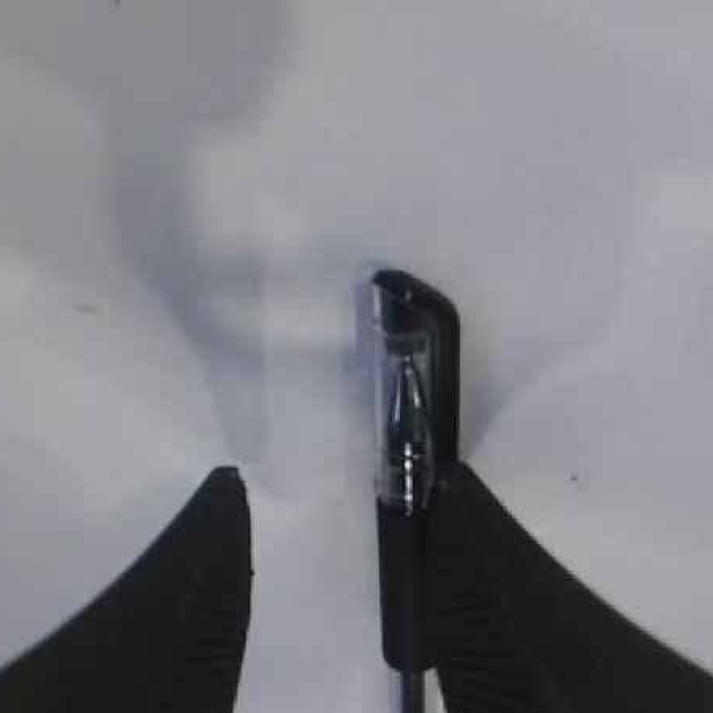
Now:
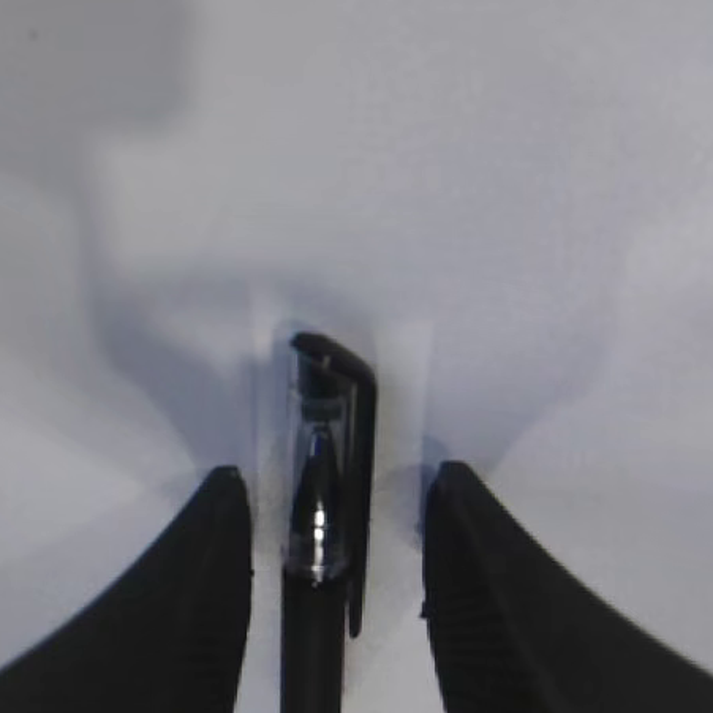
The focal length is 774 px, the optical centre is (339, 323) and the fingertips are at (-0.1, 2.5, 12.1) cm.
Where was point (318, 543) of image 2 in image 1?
[408, 473]
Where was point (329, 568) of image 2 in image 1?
[420, 497]
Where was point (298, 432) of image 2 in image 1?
[383, 367]
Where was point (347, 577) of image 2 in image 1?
[435, 508]
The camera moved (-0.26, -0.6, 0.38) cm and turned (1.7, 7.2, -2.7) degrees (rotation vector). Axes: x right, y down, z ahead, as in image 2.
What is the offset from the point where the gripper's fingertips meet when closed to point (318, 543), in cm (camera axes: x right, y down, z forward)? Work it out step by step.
Match in image 1: (408, 473)
Lens distortion: small
With the camera's turn undone = (408, 473) rotated by (-1.7, -7.2, 2.7) degrees = (303, 497)
Parallax in y = 497 − 543 = -46 px
Pixels from centre = 497 − 323 = 174 px
Depth = (focal length × move down − pixels from centre × move ahead) / parallax = (774 × (-0.6) − 174 × 0.38) / (-46) = (-464.4 − 66.12) / (-46) = -530.52 / (-46) = 11.5 cm
Right of the camera = (x − centre x) × depth / focal length = (318 − 339) × 11.5 / 774 = -0.3 cm
Down from the camera = (y − centre y) × depth / focal length = (543 − 323) × 11.5 / 774 = 3.3 cm
From the fingertips = (right, down, depth) − fingertips = (-0.3, 3.3, 11.5) − (-0.1, 2.5, 12.1) = (-0.2, 0.8, -0.6) cm
Would the fingertips close on that exact spot? yes
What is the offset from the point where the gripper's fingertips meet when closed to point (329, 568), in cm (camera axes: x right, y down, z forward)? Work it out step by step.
Match in image 1: (420, 497)
Lens distortion: small
With the camera's turn undone = (420, 497) rotated by (-1.7, -7.2, 2.7) degrees = (314, 522)
Parallax in y = 522 − 568 = -46 px
Pixels from centre = 522 − 323 = 199 px
Depth = (focal length × move down − pixels from centre × move ahead) / parallax = (774 × (-0.6) − 199 × 0.38) / (-46) = (-464.4 − 75.62) / (-46) = -540.02 / (-46) = 11.7 cm
Right of the camera = (x − centre x) × depth / focal length = (329 − 339) × 11.7 / 774 = -0.2 cm
Down from the camera = (y − centre y) × depth / focal length = (568 − 323) × 11.7 / 774 = 3.7 cm
From the fingertips = (right, down, depth) − fingertips = (-0.2, 3.7, 11.7) − (-0.1, 2.5, 12.1) = (-0.1, 1.2, -0.4) cm
Would the fingertips close on that exact spot? yes
